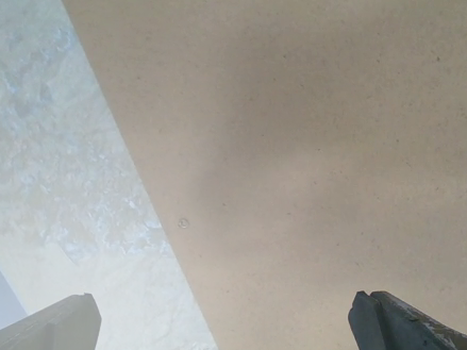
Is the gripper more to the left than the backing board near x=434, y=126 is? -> Yes
